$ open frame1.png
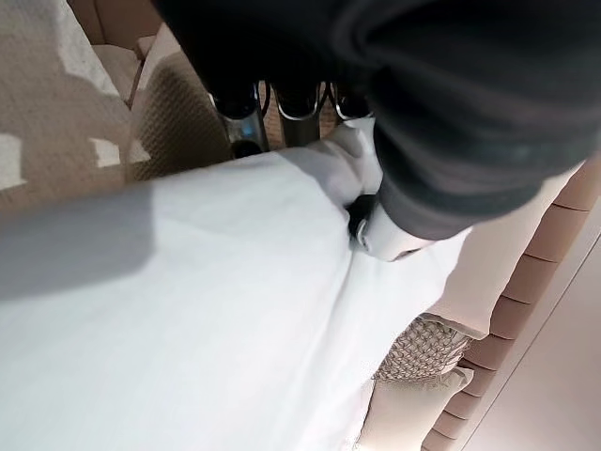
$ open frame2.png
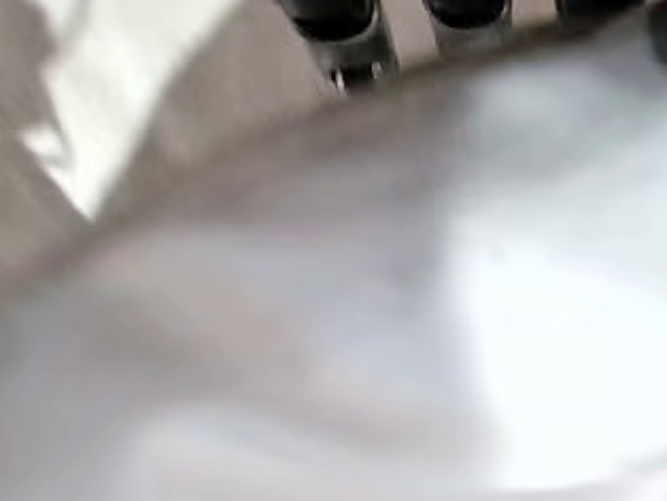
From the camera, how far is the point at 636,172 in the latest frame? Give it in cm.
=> approximately 9 cm
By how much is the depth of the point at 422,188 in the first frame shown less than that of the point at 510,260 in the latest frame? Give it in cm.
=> 3 cm
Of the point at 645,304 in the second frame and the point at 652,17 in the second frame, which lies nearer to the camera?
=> the point at 652,17 in the second frame
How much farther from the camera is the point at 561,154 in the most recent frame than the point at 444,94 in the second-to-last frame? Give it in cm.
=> 4 cm
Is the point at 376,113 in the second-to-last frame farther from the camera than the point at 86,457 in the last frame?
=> no
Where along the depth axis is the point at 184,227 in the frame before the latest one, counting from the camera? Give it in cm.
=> approximately 9 cm
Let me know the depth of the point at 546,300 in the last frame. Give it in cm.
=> approximately 10 cm
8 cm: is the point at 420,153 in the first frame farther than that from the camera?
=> no
